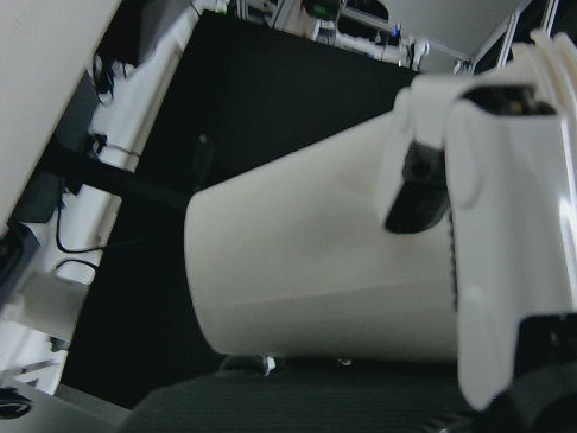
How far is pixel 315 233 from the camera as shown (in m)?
0.140

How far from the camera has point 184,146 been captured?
2.344 feet

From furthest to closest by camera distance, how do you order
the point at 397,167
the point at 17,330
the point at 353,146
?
the point at 17,330 → the point at 353,146 → the point at 397,167

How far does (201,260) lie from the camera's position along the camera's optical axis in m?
0.155

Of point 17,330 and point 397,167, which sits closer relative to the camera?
point 397,167

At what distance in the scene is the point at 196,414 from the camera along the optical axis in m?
0.096

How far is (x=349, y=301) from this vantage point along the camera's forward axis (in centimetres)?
13.6

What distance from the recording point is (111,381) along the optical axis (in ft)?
2.320

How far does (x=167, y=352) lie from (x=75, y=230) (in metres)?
0.312

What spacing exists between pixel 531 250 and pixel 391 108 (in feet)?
2.111

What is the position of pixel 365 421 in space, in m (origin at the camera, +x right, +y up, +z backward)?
(0.013, -0.034, -0.091)

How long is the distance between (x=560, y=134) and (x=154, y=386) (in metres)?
0.689

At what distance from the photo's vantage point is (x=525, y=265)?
0.252ft

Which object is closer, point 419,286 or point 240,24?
point 419,286

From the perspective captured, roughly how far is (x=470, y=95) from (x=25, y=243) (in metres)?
0.694

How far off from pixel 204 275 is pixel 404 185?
67mm

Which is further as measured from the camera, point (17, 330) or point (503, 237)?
point (17, 330)

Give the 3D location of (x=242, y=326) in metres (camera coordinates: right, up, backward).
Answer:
(-0.013, -0.030, -0.153)

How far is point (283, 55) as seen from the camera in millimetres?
717

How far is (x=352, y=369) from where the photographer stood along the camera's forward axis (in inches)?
5.56

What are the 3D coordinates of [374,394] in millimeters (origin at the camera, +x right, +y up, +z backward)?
(16, -32, -99)

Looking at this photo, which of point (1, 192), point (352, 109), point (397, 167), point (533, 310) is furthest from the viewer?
point (352, 109)

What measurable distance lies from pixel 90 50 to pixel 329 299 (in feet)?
1.506
